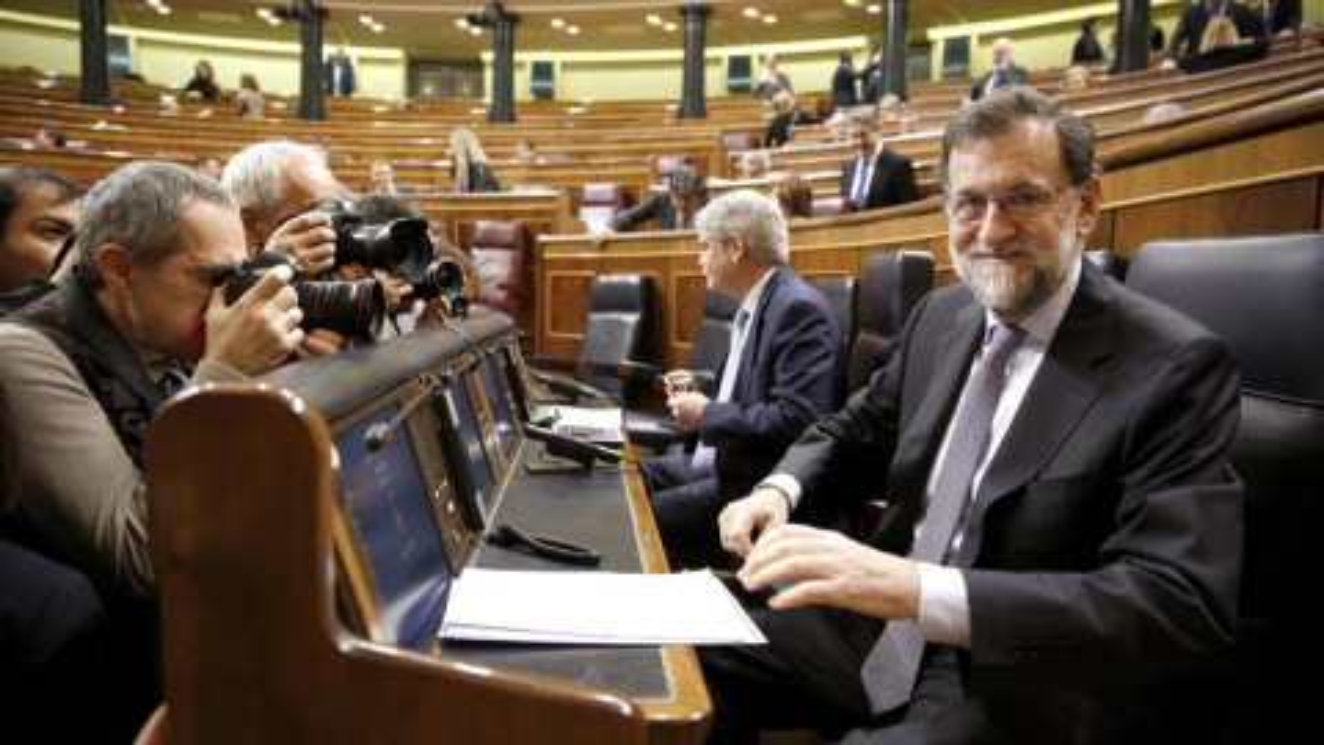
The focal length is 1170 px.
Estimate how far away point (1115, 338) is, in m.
1.211
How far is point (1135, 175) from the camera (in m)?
1.843
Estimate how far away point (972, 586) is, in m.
1.090
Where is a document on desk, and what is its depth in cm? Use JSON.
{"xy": [594, 608], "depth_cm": 109.0}
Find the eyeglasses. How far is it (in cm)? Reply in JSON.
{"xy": [1005, 202], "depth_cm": 129.9}
